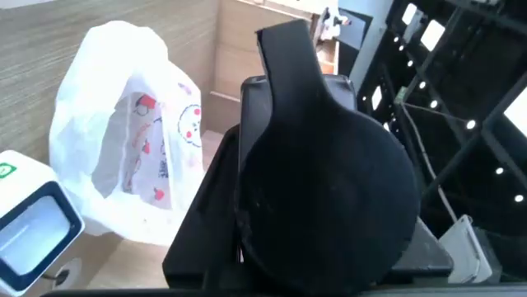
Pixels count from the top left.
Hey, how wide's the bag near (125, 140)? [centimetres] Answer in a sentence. The real width of the bag near (125, 140) is roughly 20.8 centimetres.
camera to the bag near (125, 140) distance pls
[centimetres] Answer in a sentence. Relative to the camera, the bag near (125, 140) sits at a depth of 47.8 centimetres.
